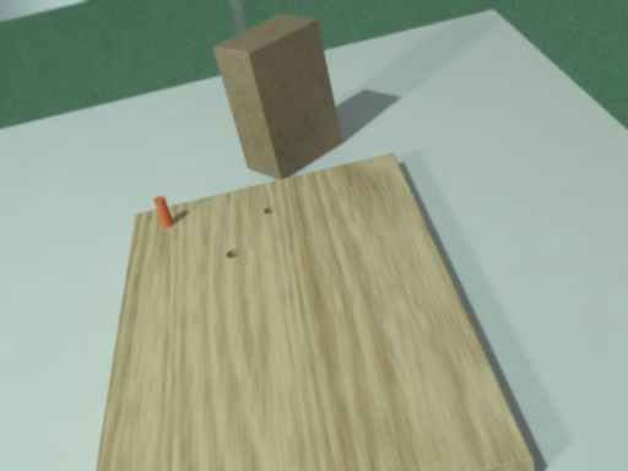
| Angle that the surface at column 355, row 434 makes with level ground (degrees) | 0 |
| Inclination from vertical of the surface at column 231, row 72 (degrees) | 0 |
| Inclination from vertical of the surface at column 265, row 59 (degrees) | 0 |
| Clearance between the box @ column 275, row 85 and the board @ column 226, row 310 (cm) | 1.2 |
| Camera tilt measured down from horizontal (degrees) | 32 |
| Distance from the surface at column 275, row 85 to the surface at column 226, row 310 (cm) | 11.3 |
